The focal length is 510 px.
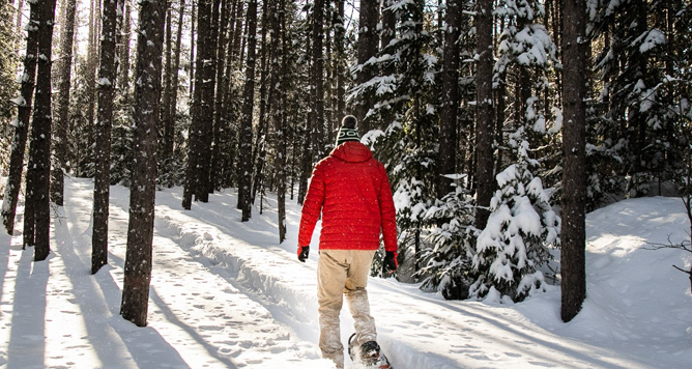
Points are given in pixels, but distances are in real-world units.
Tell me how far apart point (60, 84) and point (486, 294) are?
18.0 m

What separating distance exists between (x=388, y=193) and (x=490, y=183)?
572cm

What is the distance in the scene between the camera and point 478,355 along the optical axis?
5774 millimetres

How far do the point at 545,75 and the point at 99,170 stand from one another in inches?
437

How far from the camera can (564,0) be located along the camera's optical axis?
8.28 m

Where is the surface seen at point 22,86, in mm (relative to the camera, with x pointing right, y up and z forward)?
(-7658, 2311, 11395)

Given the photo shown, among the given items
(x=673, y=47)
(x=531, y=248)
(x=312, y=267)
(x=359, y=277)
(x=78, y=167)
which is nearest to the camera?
(x=359, y=277)

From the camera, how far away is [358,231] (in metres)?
5.59

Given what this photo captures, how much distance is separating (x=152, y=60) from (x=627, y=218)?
10790mm

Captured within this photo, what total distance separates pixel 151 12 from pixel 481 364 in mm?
6006

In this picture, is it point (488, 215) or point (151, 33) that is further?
point (488, 215)

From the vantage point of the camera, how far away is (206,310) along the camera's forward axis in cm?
808

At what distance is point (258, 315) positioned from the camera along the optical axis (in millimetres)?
7908

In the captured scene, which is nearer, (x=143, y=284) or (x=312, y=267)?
(x=143, y=284)

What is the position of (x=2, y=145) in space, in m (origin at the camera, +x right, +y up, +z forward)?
(-12.68, 1.43, 17.84)

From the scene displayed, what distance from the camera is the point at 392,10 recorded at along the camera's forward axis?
43.3 feet

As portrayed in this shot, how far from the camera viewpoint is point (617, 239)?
36.5 ft

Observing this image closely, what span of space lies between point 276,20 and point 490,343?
535 inches

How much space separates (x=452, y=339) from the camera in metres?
6.40

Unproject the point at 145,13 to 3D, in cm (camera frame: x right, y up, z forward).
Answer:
(-279, 237, 677)

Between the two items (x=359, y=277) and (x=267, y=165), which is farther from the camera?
(x=267, y=165)

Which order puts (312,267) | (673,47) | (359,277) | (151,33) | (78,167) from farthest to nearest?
(78,167), (673,47), (312,267), (151,33), (359,277)

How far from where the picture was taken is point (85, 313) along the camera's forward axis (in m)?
7.48
